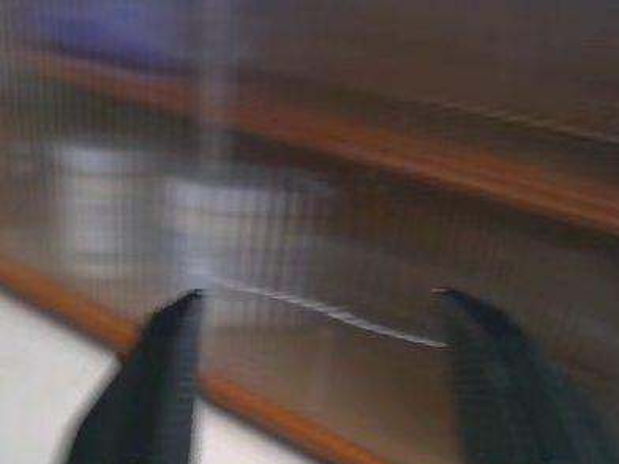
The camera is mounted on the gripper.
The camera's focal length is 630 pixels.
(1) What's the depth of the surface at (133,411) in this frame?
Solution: It's 2.9 inches away.
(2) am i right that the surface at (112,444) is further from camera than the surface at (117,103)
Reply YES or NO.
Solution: NO
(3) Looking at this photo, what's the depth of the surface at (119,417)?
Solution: 2.9 inches.
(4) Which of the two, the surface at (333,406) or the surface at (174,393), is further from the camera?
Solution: It's the surface at (333,406).
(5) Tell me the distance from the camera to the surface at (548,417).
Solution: Roughly 2.9 inches from the viewpoint.
